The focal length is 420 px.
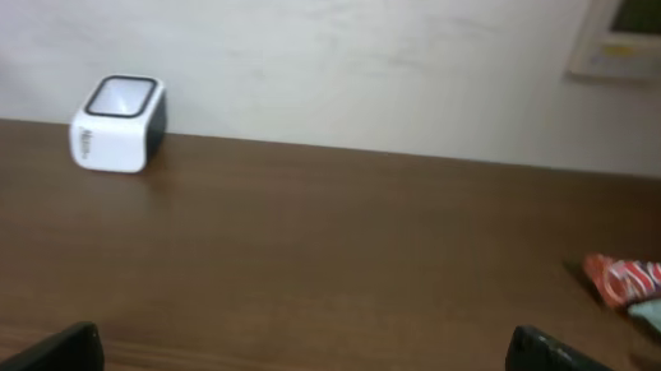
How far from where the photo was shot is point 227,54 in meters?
0.577

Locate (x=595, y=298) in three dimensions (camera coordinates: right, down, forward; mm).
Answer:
(241, 104, 390)

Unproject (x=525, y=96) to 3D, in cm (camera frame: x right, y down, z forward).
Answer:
(27.5, -12.7, 60.9)

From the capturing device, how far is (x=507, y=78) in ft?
1.959

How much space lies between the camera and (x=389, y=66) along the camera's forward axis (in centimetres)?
58.8

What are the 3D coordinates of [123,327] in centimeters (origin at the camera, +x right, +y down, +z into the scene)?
(-15.3, 10.5, 29.3)

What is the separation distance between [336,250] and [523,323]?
172 mm

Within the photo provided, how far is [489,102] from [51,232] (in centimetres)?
57.3

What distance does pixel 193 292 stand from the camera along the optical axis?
1.089ft

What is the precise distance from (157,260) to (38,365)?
31.2 centimetres

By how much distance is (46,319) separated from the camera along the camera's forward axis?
29.0cm

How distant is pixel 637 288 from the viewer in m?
0.370

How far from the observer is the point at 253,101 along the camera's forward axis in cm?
60.7

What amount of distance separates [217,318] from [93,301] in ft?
0.326

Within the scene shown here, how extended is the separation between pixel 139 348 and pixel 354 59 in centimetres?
45.3

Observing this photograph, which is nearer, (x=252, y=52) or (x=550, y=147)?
(x=252, y=52)

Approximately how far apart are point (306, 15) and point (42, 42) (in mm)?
376

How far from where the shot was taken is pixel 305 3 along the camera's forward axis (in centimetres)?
55.0

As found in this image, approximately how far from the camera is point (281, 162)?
56.6cm

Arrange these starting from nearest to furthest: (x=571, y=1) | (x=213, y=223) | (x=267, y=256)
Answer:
(x=267, y=256)
(x=213, y=223)
(x=571, y=1)

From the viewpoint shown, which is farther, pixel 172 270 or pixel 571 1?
pixel 571 1

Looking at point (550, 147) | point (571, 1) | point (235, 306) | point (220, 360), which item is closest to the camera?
point (220, 360)

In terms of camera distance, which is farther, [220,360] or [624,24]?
[624,24]
